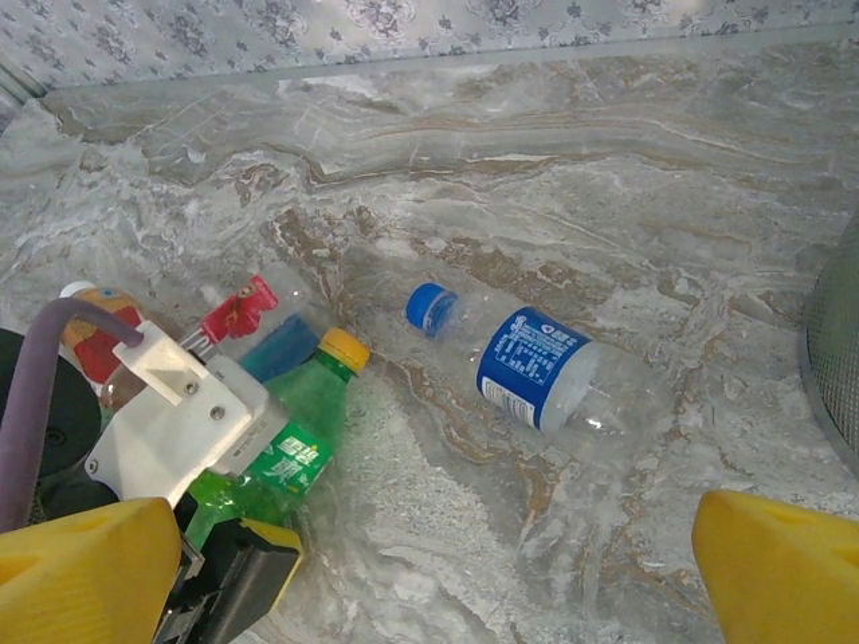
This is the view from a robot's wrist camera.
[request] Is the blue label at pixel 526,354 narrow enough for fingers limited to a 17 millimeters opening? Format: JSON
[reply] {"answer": false}
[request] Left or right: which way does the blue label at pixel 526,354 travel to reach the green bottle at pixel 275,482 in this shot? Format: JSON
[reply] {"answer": "left"}
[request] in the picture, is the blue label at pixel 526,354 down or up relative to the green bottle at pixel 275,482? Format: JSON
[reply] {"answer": "up"}
